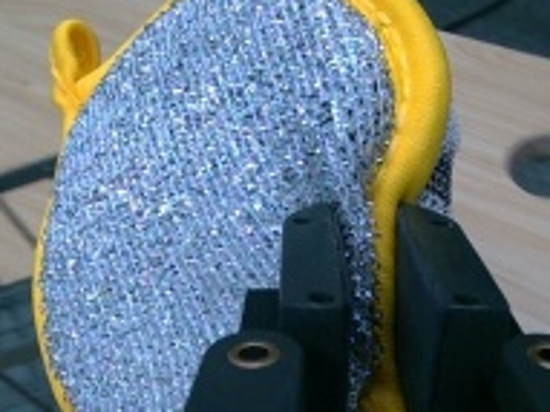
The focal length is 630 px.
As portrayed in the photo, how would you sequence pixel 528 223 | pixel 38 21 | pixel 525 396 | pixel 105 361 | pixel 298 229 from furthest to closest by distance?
pixel 38 21 > pixel 528 223 > pixel 105 361 > pixel 298 229 > pixel 525 396

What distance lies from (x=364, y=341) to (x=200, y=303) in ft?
0.109

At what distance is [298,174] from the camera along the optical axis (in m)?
0.103

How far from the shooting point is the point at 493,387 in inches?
2.78

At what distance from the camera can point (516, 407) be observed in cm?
6.3

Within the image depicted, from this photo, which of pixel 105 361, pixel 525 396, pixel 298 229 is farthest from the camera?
pixel 105 361

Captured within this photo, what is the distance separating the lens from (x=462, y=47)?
1.351ft

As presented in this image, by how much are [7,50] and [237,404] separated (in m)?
0.525

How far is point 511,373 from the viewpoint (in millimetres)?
65

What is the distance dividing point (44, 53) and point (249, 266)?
0.455 metres

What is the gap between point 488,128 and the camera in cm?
36.3

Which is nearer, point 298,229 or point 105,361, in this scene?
point 298,229

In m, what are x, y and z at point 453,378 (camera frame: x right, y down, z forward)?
(0.021, 0.021, 0.073)

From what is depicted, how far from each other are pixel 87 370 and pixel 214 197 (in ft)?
0.183

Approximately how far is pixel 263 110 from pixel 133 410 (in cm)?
6.6

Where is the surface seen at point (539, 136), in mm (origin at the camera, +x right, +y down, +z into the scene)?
(152, -39, 351)

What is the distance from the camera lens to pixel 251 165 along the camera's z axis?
0.109 metres

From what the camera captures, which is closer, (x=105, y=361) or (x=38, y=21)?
(x=105, y=361)

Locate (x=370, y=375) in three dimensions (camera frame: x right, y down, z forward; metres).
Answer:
(0.015, 0.026, 0.095)

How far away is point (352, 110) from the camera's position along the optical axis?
100 mm

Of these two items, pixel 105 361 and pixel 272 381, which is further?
pixel 105 361

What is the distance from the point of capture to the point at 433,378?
0.242 ft

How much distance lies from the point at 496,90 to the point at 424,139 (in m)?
0.309
